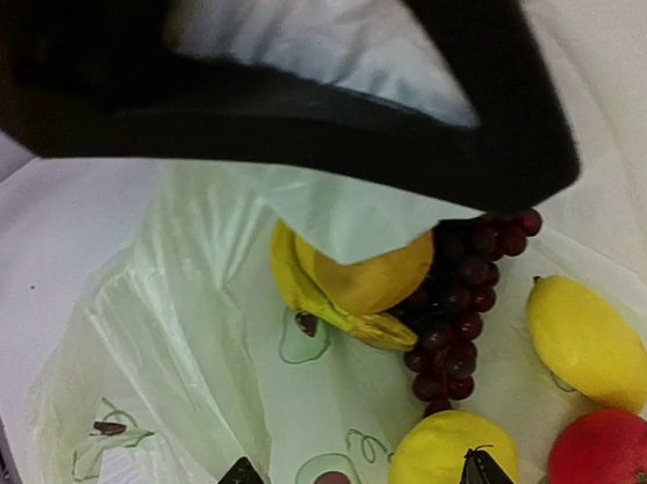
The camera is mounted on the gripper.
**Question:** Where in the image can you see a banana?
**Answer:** x=303, y=290

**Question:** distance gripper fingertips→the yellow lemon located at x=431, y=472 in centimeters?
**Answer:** 9.7 cm

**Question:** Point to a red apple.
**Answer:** x=608, y=464

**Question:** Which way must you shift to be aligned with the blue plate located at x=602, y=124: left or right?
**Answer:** This photo doesn't show any blue plate.

